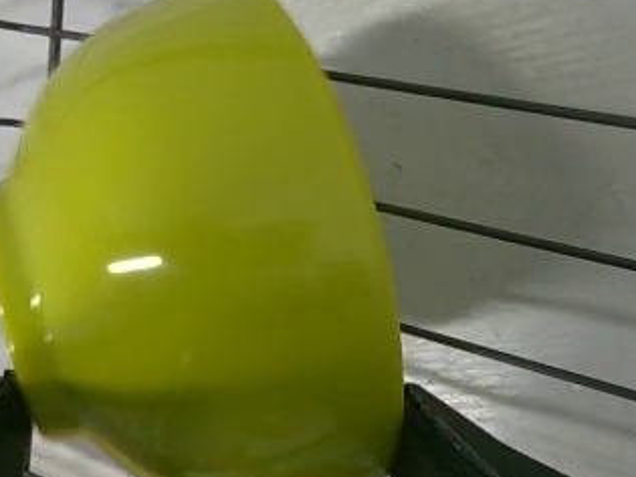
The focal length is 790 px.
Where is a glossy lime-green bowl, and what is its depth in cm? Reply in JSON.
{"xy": [180, 235], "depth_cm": 11.8}
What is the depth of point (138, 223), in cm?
11.9
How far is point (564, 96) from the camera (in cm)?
19.6
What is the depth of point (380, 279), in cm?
11.9
